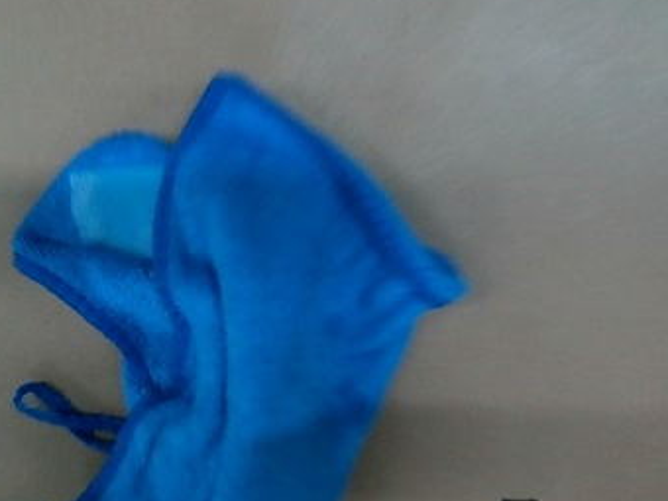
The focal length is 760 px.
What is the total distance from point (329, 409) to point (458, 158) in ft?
0.27

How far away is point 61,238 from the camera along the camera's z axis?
224 mm

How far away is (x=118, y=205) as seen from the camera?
0.22 meters

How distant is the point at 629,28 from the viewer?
21.5 cm

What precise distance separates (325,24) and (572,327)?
0.12m

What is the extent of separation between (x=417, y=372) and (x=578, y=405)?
5.0cm

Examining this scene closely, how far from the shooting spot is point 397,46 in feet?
0.71

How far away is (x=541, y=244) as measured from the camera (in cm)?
22.5

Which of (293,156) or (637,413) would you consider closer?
(293,156)

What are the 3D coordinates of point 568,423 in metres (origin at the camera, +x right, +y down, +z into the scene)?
(0.072, 0.053, 0.233)

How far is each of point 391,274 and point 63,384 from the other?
0.356 feet

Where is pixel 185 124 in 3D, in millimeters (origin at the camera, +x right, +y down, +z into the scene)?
(-42, -36, 215)

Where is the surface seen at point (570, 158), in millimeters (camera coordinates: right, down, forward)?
(69, -27, 221)

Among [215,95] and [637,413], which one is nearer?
[215,95]

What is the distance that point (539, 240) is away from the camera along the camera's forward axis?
22.5cm

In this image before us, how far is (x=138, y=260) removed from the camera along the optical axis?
0.22 metres

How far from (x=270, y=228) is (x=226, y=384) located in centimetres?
4.5

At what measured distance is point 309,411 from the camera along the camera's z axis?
219 mm

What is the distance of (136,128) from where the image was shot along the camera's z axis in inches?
8.80

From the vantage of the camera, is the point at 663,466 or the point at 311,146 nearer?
the point at 311,146
